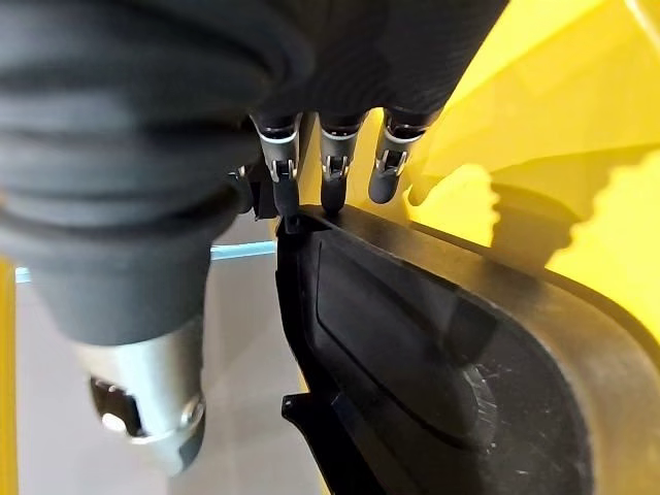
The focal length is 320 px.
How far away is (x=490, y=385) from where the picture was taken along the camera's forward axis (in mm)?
148

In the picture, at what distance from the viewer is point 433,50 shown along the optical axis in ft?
0.22

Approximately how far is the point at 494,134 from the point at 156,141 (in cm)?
16.0

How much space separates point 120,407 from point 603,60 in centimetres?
18.0

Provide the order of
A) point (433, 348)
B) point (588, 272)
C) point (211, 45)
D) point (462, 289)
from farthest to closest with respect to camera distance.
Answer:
1. point (433, 348)
2. point (588, 272)
3. point (462, 289)
4. point (211, 45)

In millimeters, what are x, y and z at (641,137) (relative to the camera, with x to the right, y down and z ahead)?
(108, -42, 106)

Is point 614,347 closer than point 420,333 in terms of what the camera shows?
Yes

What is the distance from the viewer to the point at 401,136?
0.11 m

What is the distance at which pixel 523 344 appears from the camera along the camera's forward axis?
0.418 feet

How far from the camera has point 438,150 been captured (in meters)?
0.19

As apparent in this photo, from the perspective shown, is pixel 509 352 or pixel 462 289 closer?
pixel 462 289

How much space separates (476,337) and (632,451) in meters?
0.07

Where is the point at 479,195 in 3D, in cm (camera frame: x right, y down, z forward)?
(8.6, -3.5, 17.1)

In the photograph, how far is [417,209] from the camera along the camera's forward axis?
0.22 meters

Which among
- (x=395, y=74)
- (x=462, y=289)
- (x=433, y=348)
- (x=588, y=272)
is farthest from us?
(x=433, y=348)

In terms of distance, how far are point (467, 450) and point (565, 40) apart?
0.609 feet

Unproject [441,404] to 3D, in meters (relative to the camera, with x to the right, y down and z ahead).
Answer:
(0.068, 0.076, 0.175)

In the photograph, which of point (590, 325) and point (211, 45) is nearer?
point (211, 45)

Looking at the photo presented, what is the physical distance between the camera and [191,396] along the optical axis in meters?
0.08

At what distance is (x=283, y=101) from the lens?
80 mm

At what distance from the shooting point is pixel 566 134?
0.418 feet

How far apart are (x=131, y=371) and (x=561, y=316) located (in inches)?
4.26

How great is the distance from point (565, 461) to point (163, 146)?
16.4 cm
